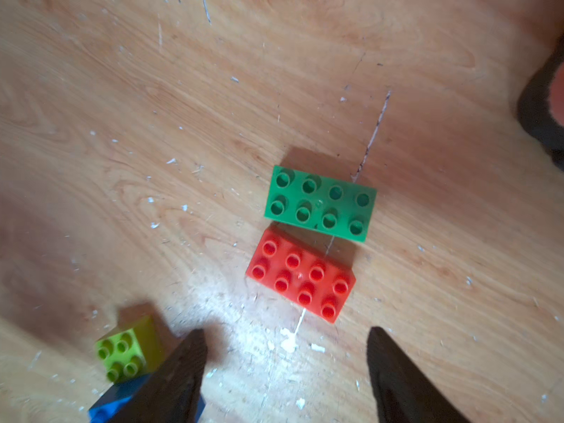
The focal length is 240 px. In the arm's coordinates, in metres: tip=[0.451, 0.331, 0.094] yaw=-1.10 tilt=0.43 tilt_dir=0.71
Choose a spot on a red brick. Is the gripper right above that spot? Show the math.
Red brick: pixel (301, 281)
Where the gripper would land: (299, 290)
Gap right in the picture ≈ 0.001 m
Gap up in the picture ≈ 0.004 m
Picture right, in the arm's axes = (cos(yaw), sin(yaw)) = (cos(-1.10), sin(-1.10)) = (0.454, -0.891)
Picture up, in the arm's axes = (-sin(yaw), cos(yaw)) = (0.891, 0.454)
Move = gap right × picture right + gap up × picture up = 0.001 × (0.454, -0.891) + 0.004 × (0.891, 0.454) = (0.004, 0.001) m
New position = tip + move = (0.451, 0.331) + (0.004, 0.001) = (0.455, 0.332) m
Length of the move = √(0.004² + 0.001²) = 0.004 m
Lined up (within 0.02 m)? 0.004 < 0.02, so yes
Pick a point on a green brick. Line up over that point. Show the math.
Green brick: pixel (320, 203)
Where the gripper would land: (299, 290)
Gap right in the picture ≈ 0.012 m
Gap up in the picture ≈ 0.050 m
Picture right, in the arm's axes = (cos(yaw), sin(yaw)) = (cos(-1.10), sin(-1.10)) = (0.454, -0.891)
Picture up, in the arm's axes = (-sin(yaw), cos(yaw)) = (0.891, 0.454)
Move = gap right × picture right + gap up × picture up = 0.012 × (0.454, -0.891) + 0.050 × (0.891, 0.454) = (0.050, 0.012) m
New position = tip + move = (0.451, 0.331) + (0.050, 0.012) = (0.501, 0.343) m
Length of the move = √(0.050² + 0.012²) = 0.051 m
Already lined up (within 0.02 m)? 0.051 ≥ 0.02, so no
